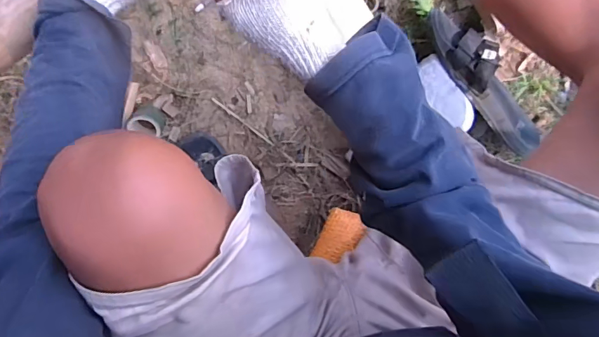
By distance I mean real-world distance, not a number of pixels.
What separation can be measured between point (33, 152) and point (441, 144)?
0.333 m

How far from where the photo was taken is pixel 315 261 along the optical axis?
578 millimetres

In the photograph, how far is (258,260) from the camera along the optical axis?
39.7 centimetres

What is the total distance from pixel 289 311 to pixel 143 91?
46.8cm

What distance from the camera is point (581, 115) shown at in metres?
0.448

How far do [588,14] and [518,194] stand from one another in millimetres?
189

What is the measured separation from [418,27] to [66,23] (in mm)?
520

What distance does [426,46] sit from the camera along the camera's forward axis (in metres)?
0.704

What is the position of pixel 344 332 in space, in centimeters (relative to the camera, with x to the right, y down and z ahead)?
(4.9, 17.7, 48.6)

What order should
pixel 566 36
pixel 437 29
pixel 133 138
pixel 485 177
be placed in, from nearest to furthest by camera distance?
1. pixel 133 138
2. pixel 566 36
3. pixel 485 177
4. pixel 437 29

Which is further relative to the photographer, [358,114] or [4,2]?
[4,2]

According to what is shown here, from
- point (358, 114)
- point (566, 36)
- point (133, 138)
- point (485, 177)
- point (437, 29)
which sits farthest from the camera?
point (437, 29)

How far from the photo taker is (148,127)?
2.350ft

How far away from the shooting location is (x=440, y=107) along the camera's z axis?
0.661 m

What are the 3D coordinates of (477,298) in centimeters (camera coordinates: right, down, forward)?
(10.3, 7.5, 26.0)

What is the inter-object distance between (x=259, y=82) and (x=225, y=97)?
0.061 m

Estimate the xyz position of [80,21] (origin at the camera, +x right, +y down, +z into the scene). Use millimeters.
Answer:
(-204, -137, 410)

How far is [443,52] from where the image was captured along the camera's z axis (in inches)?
25.57

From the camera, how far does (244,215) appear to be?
353 millimetres

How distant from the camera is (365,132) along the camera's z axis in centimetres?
37.2

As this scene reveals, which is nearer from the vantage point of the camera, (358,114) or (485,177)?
(358,114)

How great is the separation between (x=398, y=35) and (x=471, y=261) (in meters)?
0.225

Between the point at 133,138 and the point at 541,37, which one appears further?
the point at 541,37
